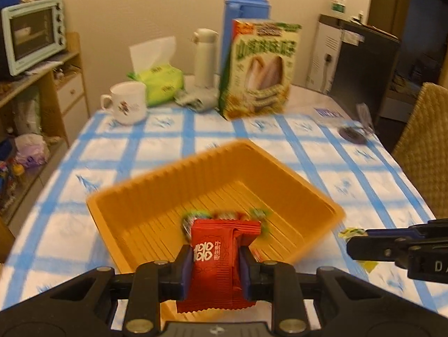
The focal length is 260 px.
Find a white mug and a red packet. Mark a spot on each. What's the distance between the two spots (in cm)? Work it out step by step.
White mug: at (128, 108), depth ~ 54.4 cm
Red packet: at (216, 241), depth ~ 14.7 cm
Gap in the image plane ~ 28.4 cm
Depth gap = 54.4 - 14.7 = 39.7 cm
Straight-line distance = sqrt(gap in the image plane**2 + depth gap**2) = sqrt(28.4**2 + 39.7**2) = 48.8 cm
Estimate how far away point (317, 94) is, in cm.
83.9
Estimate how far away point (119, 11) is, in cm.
100.3
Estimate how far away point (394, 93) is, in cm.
253.7
